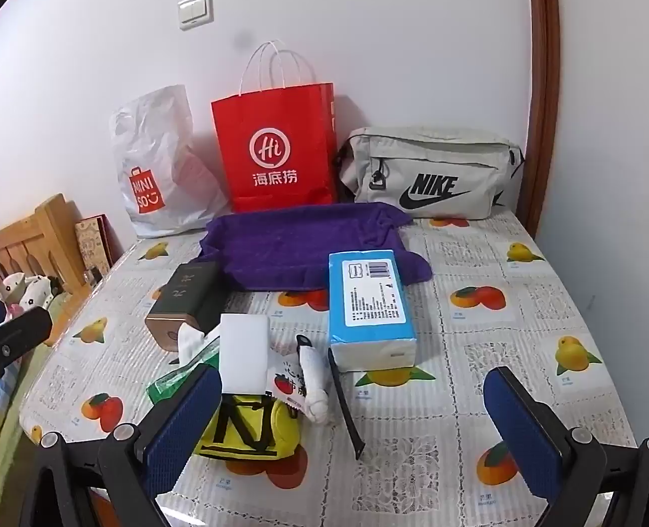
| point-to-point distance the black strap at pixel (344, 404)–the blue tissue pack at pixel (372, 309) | 10.7cm |
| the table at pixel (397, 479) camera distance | 22.3cm |
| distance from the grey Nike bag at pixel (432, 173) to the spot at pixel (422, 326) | 32.3cm |
